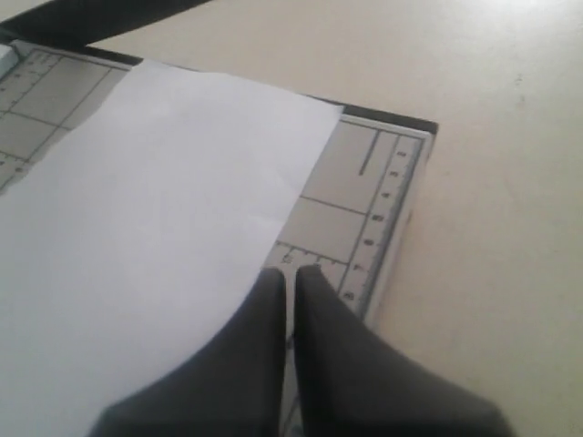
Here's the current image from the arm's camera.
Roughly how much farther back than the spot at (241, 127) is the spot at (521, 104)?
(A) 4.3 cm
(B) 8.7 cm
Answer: A
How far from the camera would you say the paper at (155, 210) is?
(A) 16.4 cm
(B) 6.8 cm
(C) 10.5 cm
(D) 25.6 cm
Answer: A
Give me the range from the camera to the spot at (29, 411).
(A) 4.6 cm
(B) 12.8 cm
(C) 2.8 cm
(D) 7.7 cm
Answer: B
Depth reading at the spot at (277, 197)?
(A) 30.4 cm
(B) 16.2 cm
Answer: B
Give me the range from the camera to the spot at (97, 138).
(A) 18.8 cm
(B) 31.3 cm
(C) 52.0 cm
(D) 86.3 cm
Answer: A
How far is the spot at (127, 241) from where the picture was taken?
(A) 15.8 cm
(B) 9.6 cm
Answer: A
